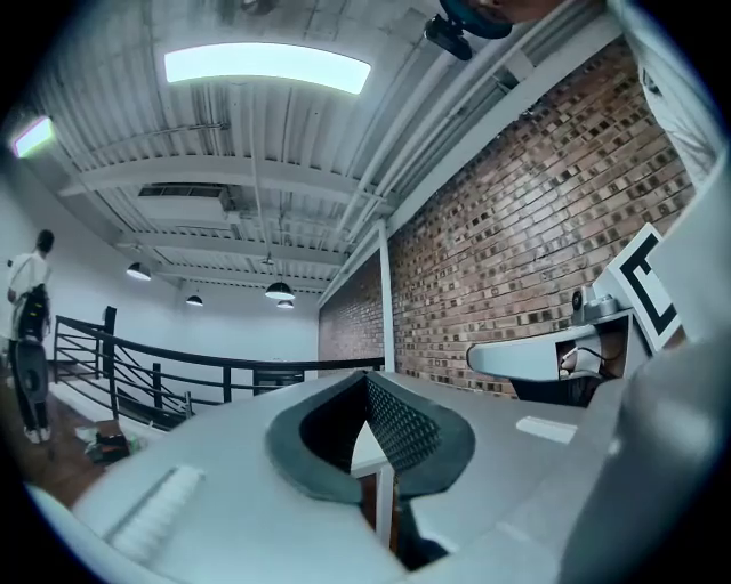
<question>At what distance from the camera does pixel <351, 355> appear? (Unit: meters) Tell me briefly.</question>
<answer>The depth of pixel <351, 355> is 2.99 m.</answer>
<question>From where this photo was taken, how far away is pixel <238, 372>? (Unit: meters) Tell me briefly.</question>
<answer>From the viewpoint of this photo, pixel <238, 372> is 4.88 m away.</answer>
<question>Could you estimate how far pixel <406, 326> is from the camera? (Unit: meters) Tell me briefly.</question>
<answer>Pixel <406, 326> lies at roughly 1.64 m from the camera.</answer>
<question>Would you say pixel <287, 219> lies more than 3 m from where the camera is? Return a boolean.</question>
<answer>false</answer>
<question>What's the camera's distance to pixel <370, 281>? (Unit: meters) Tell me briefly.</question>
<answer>From the viewpoint of this photo, pixel <370, 281> is 2.53 m away.</answer>
